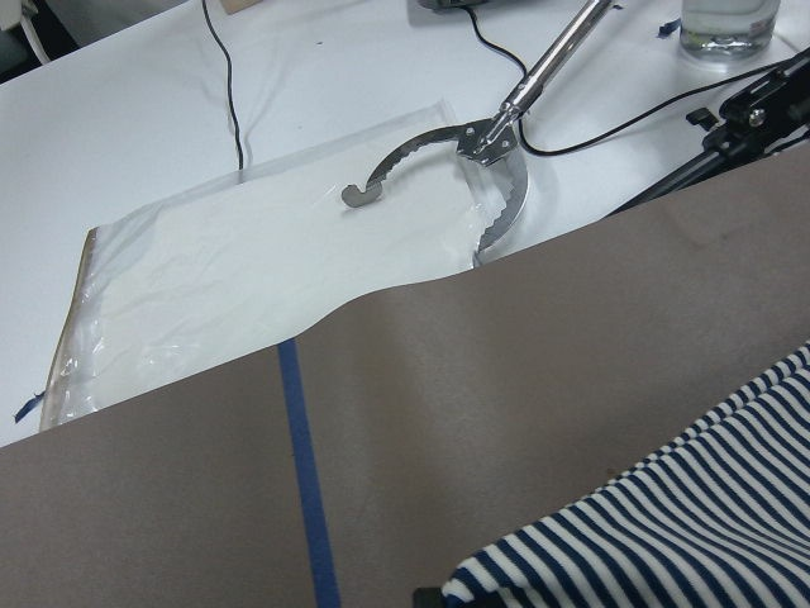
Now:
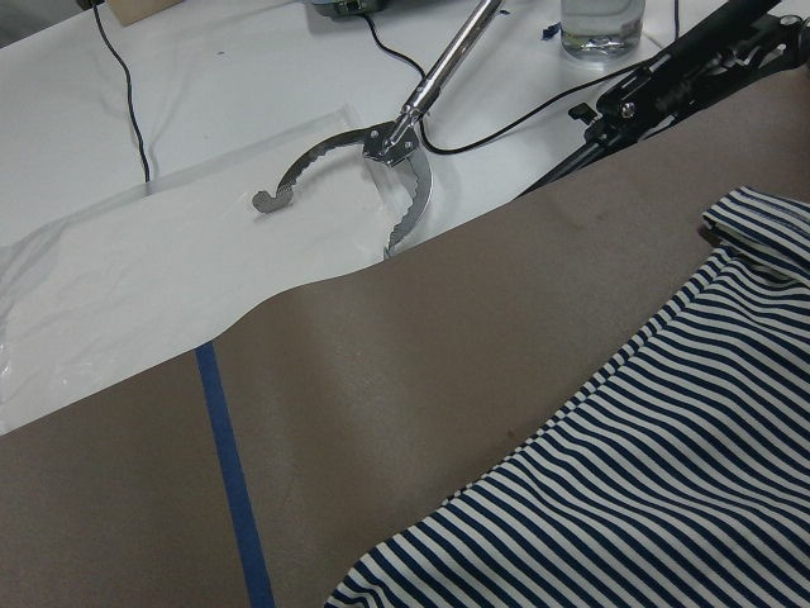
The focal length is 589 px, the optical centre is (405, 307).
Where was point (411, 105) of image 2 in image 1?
[511, 103]
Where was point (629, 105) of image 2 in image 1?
[758, 112]
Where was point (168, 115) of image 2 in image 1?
[265, 104]
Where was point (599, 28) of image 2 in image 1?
[724, 27]
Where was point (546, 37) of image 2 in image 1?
[662, 34]
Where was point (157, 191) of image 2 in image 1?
[249, 179]
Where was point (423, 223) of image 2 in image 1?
[516, 228]
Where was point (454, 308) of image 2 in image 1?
[553, 326]
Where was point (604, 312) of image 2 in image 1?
[725, 344]
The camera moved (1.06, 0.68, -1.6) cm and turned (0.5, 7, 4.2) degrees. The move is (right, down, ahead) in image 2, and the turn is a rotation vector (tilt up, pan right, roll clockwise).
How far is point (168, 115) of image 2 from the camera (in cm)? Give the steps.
Same point in image 1: (265, 104)
Lens distortion: small
Corrected for the turn = (265, 104) rotated by (-0.5, -7, -4.2) degrees = (172, 116)
Parallax in x = 172 - 168 = 4 px, too small to triangulate
Estimated depth ≈ 61.6 cm
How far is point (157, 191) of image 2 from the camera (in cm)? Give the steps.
Same point in image 1: (249, 179)
Lens distortion: small
Corrected for the turn = (249, 179) rotated by (-0.5, -7, -4.2) degrees = (160, 194)
Parallax in x = 160 - 157 = 3 px, too small to triangulate
Estimated depth ≈ 55.2 cm
